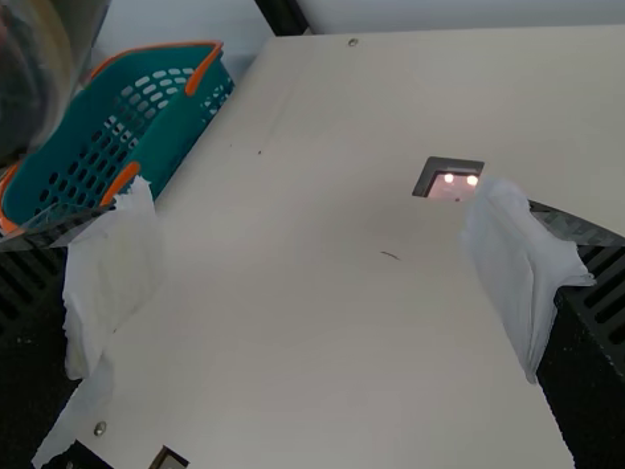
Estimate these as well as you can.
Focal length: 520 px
Input: Does the teal basket located at column 182, row 129 appear deeper in the image than the scanner located at column 453, row 183?
Output: yes
Input: Between the spot at pixel column 540, row 27 and the spot at pixel column 348, row 375, what's closest to the camera?
Output: That's the spot at pixel column 348, row 375.
Input: As seen in the photo, which lies farther from the camera: the spot at pixel column 159, row 77 or the bench located at column 321, row 338?
Output: The spot at pixel column 159, row 77 is deeper.
Input: what depth is the spot at pixel column 113, row 62 at
Round it.
Output: 90 centimetres, roughly.
Input: What's the depth to the spot at pixel column 366, row 139? Round it.
Output: 59 centimetres from the camera.
Input: Estimate how far from the lens the spot at pixel column 619, row 325 is. Round it.
Output: About 8 centimetres.
Input: Range to the spot at pixel column 229, row 19? Round it.
Output: 90 centimetres from the camera.
